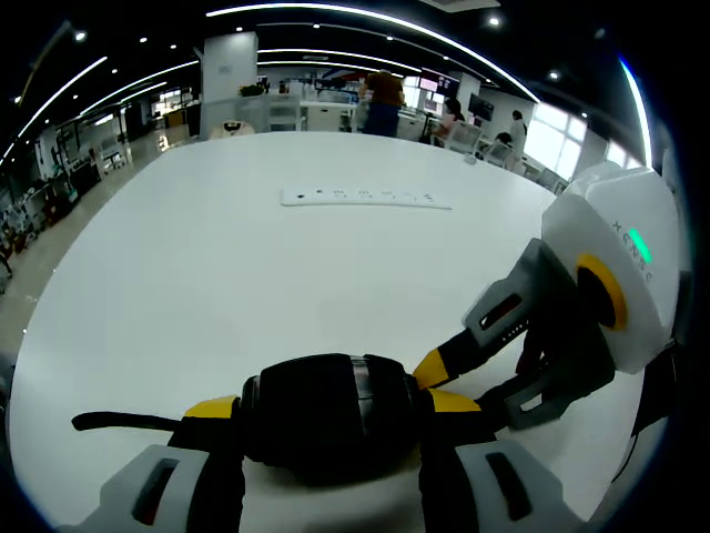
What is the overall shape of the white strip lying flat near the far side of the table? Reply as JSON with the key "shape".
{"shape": "long thin rectangle"}
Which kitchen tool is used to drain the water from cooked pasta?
A colander
Depth reading at the spot at (x=334, y=412), in feet?
0.2
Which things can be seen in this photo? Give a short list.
Grippers, black object, white strip, table, people, chairs, windows, ceiling lights
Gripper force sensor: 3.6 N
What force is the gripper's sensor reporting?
The gripper's force sensor reads 3.6 N.
Distance of point (x=460, y=148) from the lens, in feet?
7.3
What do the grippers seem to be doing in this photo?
Holding or handling a black object
